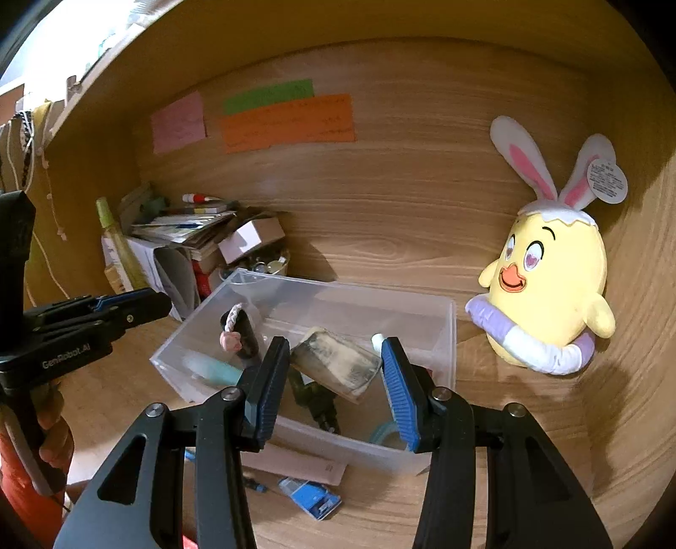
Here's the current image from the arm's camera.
What depth would a depth sensor at the camera report for the surface at column 381, row 259? Roughly is fine. 15 in
Distance from camera to the surface at column 508, row 121: does it exceed 5 in? Yes
Which is nearer to us in this shot, the surface at column 192, row 89 or the surface at column 466, row 110? The surface at column 466, row 110
Measured from the camera, is the surface at column 454, row 120 farther than the surface at column 426, row 416? Yes
Guess how far the surface at column 534, row 274 is from the lens. Roughly is fine. 7 in
How far does the surface at column 426, row 416 sit from the surface at column 454, row 120? Roughly is fine. 12 in
